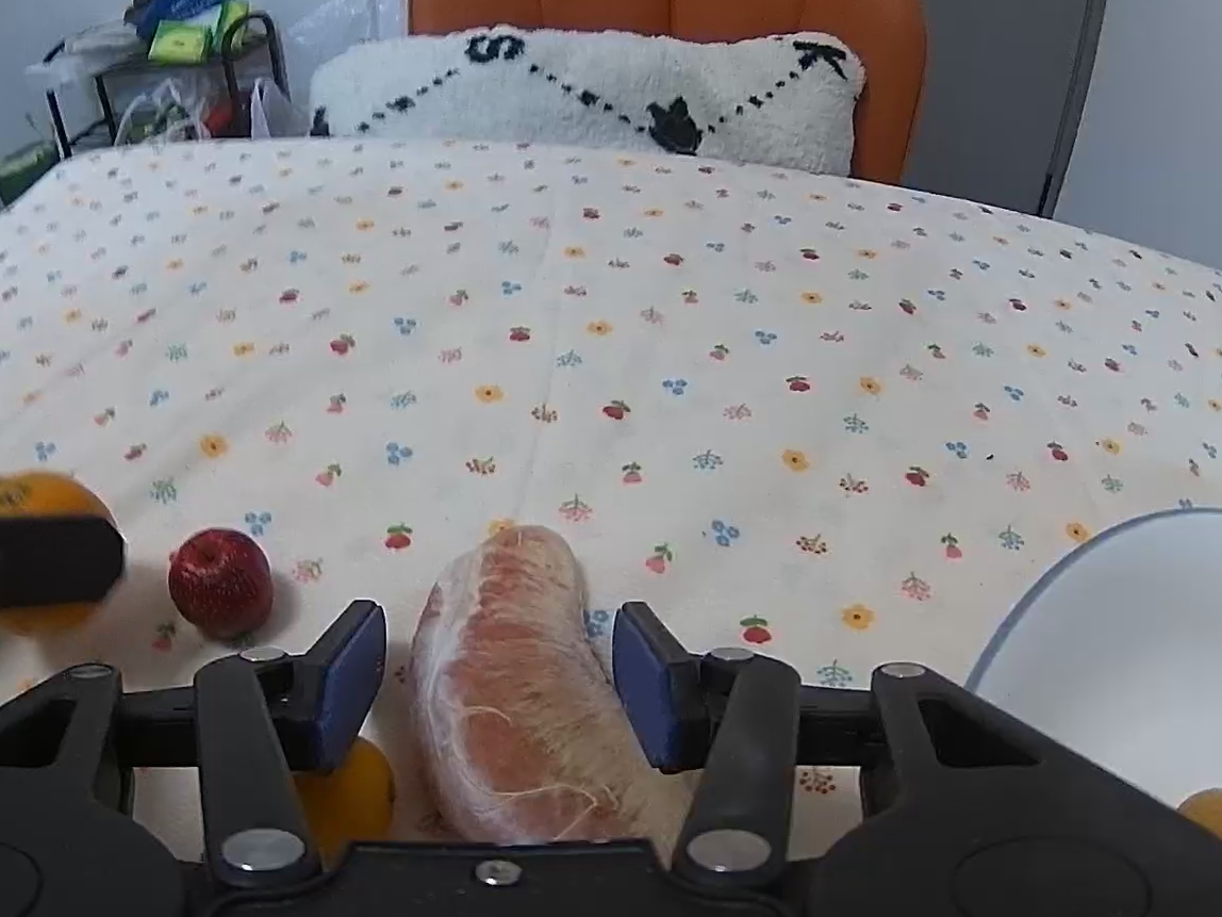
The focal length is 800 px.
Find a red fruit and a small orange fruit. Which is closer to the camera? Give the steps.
Red fruit: at (218, 576), depth ~ 16.8 cm
Small orange fruit: at (23, 494), depth ~ 14.7 cm
Depths: 14.7 < 16.8
Closer: small orange fruit
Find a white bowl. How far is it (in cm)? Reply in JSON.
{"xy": [1153, 677], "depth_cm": 12.8}
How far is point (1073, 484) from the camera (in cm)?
19.5
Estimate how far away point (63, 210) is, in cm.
36.2
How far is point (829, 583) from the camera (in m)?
0.18
